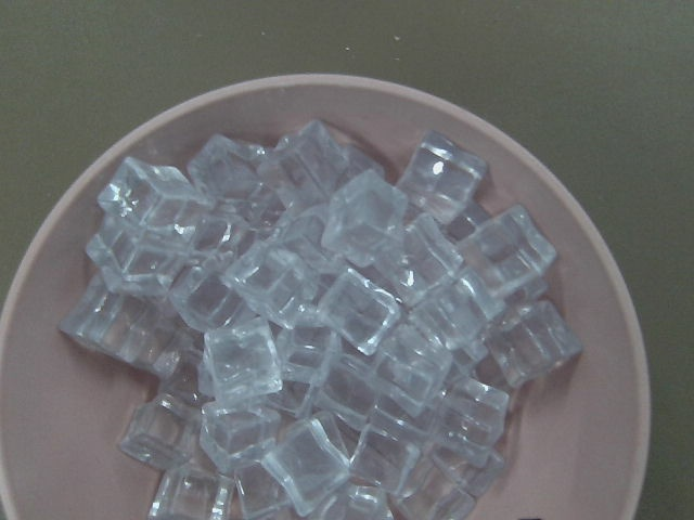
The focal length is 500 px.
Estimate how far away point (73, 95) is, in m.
0.255
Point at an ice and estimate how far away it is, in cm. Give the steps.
Pixel: (441, 176)
Edges: (421, 209), (459, 148)
Size in the image = √((459 - 421)² + (209 - 148)²) = 72 px
Real size ≈ 2.4 cm
Distance from the camera = focal length × real size / size in the image = 500 × 2.4 / 72 = 16.7 cm
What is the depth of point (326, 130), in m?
0.180
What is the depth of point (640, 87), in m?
0.250
